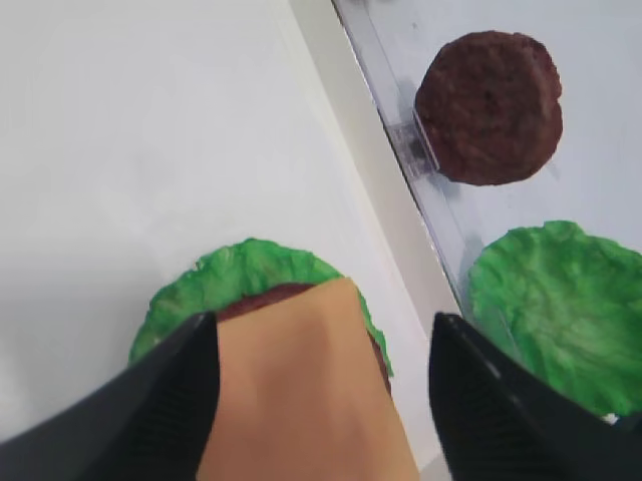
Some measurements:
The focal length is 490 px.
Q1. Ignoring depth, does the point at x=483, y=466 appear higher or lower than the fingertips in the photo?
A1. Lower.

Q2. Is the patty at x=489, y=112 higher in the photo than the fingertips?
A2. Yes.

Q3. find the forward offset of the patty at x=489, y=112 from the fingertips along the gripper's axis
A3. 0.180 metres.

